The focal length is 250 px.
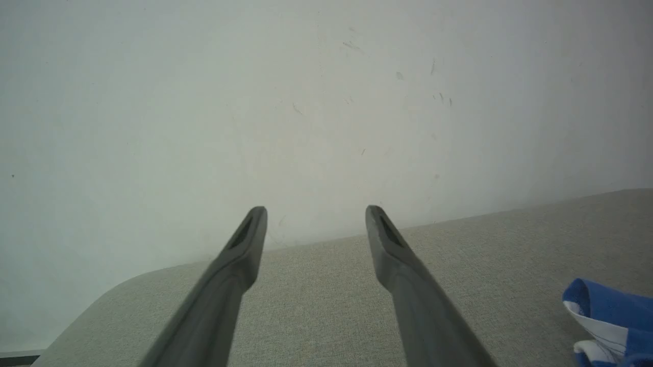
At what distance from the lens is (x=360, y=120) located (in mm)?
492

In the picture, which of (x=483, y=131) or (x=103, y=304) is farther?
(x=483, y=131)

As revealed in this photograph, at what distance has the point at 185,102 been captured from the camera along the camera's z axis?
0.462 metres

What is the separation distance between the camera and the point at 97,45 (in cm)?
41.6

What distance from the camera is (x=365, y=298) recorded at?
0.291 metres

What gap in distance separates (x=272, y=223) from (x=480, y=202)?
487mm

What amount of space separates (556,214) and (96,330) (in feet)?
2.277

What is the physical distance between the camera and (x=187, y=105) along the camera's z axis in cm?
46.5

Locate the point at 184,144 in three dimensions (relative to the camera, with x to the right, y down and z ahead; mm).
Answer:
(-280, -64, 492)

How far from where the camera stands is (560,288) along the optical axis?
0.244 metres

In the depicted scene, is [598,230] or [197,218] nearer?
[598,230]

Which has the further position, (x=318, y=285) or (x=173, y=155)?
(x=173, y=155)

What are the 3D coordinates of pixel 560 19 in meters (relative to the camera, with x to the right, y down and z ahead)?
(0.438, -0.295, 0.436)

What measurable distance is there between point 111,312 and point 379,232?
1.569 ft

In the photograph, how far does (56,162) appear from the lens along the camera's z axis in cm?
48.7

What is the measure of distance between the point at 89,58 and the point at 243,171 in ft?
1.100

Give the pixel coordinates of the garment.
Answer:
[609, 319]

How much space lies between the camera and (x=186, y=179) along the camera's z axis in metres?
0.521
